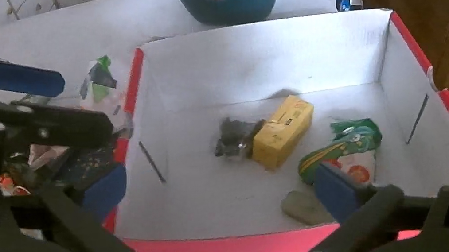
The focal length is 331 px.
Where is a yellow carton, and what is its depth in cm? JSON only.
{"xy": [283, 137], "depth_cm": 32.4}
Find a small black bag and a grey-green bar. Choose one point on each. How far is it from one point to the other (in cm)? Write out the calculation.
Small black bag: pixel (234, 137), depth ≈ 34.6 cm
Grey-green bar: pixel (302, 206), depth ≈ 28.8 cm
Difference across the image ≈ 8.5 cm
Depth difference = 34.6 − 28.8 = 5.8 cm
Straight-line distance = √(difference across the image² + depth difference²) = √(8.5² + 5.8²) = 10.3 cm
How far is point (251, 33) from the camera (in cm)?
34.0
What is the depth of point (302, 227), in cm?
28.3
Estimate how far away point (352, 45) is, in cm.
35.4
